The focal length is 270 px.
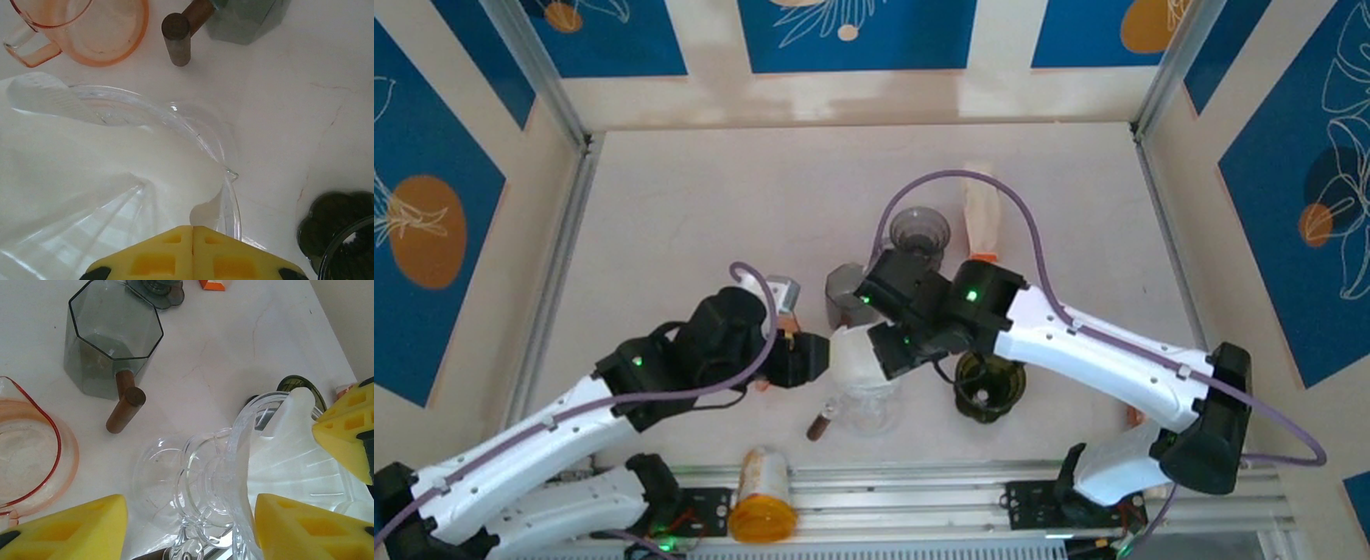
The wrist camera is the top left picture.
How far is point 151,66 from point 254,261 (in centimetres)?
24.2

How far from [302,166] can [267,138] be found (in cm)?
4.6

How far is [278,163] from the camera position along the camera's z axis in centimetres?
26.5

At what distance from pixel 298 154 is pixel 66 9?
287mm

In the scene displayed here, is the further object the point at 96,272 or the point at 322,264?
the point at 322,264

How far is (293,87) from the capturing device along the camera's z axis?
257 mm

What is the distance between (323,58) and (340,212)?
0.489 ft

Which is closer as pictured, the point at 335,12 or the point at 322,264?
the point at 322,264

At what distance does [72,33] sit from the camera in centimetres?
28.6

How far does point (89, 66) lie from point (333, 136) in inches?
10.29

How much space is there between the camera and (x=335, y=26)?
247 mm

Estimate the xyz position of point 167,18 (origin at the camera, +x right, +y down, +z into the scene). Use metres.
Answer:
(-0.013, -0.081, 0.178)

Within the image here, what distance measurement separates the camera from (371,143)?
0.821 feet

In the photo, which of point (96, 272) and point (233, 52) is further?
point (233, 52)

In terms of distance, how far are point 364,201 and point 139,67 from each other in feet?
0.850

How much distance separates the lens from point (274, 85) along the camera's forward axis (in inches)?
10.21

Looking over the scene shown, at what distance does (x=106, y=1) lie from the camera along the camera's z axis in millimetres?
278

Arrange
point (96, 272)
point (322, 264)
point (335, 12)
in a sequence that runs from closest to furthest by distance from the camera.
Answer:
point (96, 272), point (322, 264), point (335, 12)

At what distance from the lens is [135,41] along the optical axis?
0.899 ft

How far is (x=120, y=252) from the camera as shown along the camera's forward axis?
7.0cm

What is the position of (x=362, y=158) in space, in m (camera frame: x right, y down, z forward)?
(0.171, 0.018, 0.252)

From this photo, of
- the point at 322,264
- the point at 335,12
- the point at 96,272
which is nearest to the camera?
the point at 96,272

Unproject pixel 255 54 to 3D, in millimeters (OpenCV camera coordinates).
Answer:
(67, -84, 260)
